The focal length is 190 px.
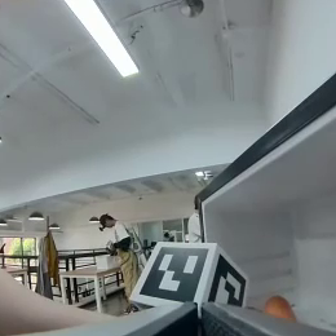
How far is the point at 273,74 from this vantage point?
6.949 feet

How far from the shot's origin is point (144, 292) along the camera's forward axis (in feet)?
0.450

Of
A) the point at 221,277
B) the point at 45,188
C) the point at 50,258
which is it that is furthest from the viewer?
the point at 45,188

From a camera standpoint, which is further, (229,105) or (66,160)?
(66,160)

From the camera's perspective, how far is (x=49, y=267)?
104.70 inches

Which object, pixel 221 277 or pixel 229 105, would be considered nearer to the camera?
pixel 221 277

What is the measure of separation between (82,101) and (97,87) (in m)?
0.412

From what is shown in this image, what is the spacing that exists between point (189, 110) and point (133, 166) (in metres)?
1.206

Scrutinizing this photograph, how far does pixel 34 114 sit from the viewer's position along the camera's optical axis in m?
3.095

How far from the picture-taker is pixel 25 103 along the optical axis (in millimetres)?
2823

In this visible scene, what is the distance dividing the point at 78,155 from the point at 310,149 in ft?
11.985

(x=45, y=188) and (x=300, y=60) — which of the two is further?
(x=45, y=188)

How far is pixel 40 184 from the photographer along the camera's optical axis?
347.0 centimetres

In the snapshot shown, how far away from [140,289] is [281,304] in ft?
0.832

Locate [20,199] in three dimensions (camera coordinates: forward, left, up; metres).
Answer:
(3.554, 3.027, -0.507)

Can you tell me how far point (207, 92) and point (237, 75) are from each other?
1.880ft

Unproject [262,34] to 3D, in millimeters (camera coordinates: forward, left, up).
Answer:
(1893, -980, 1538)

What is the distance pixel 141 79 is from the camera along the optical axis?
2701 mm

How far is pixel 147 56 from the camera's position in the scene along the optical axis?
2.328 meters

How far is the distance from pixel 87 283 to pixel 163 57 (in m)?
3.307

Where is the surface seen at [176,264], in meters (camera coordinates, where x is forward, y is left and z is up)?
(0.148, -0.006, -0.079)

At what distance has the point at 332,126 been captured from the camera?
0.104 meters

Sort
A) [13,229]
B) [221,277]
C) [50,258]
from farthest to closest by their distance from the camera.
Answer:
[13,229] → [50,258] → [221,277]
